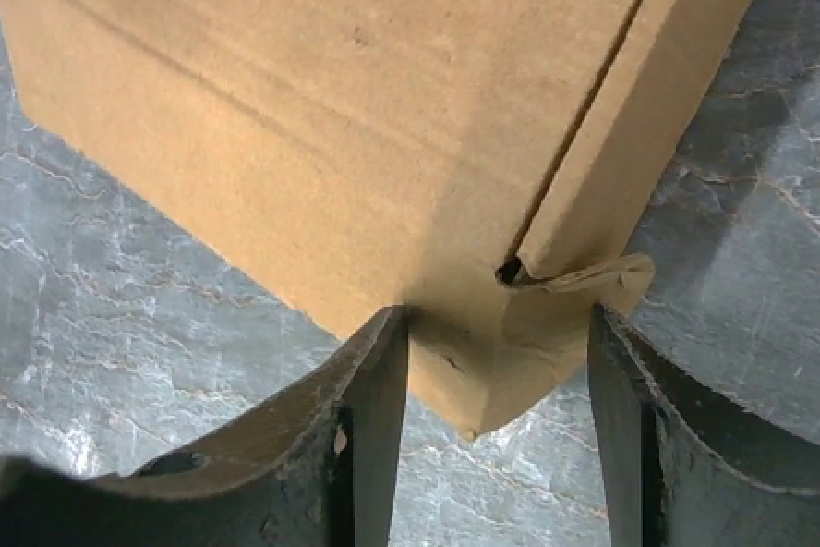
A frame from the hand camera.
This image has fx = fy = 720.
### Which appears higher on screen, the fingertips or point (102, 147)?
Point (102, 147)

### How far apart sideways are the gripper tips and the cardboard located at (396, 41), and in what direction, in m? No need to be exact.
Left 0.02 m

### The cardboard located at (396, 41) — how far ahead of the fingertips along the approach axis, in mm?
35 mm

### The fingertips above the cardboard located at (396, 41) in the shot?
No

